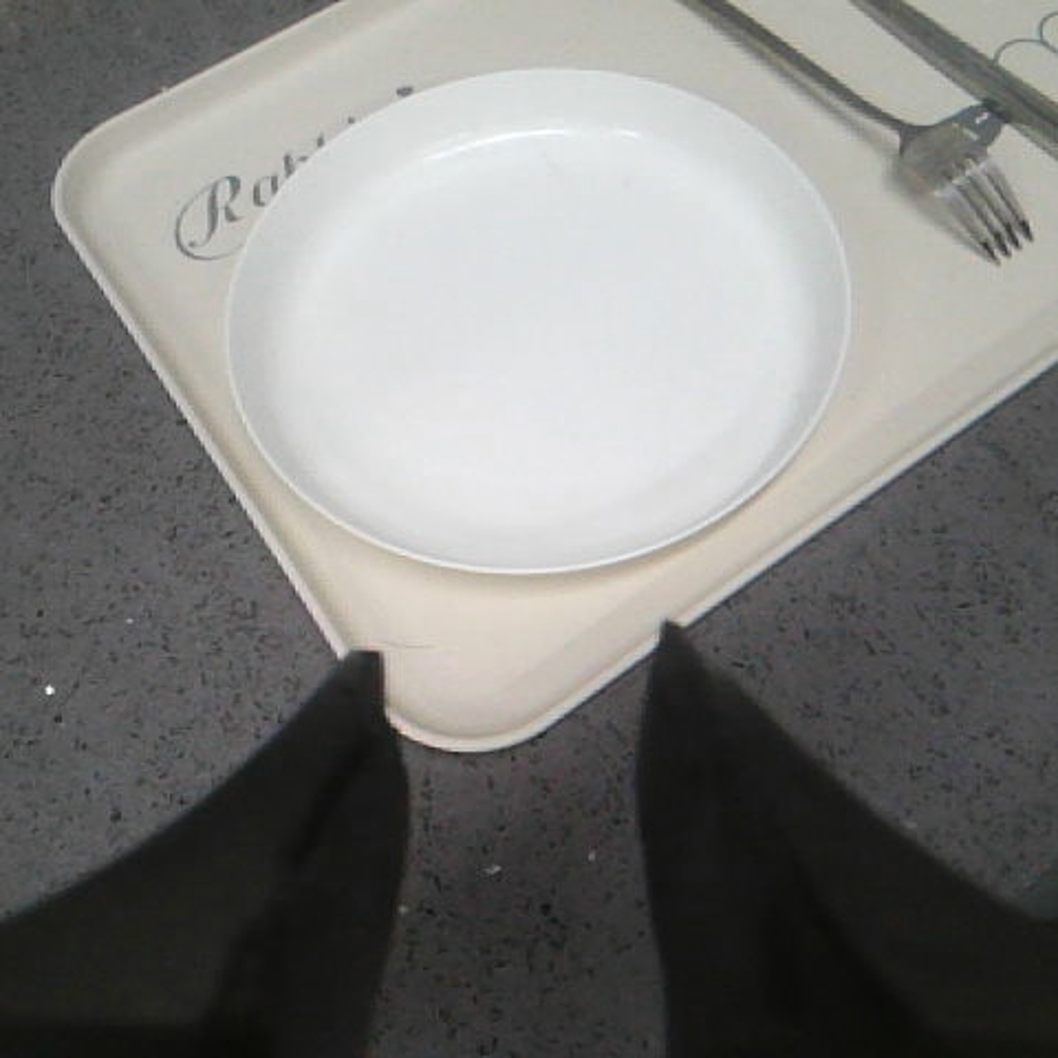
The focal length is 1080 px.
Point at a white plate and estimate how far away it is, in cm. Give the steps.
Location: (536, 329)
Edge pixels: (228, 321), (847, 321)
Apparent size = 847 - 228 = 619 px
Actual size: about 18.4 cm
Depth = focal length * actual size / apparent size = 1080 * 18.4 / 619 = 32.1 cm
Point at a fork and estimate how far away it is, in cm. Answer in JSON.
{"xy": [948, 164], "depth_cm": 33.8}
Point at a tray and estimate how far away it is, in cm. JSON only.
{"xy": [492, 655], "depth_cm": 28.8}
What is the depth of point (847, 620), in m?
0.285
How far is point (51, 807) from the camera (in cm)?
27.9
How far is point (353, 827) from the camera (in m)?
0.093
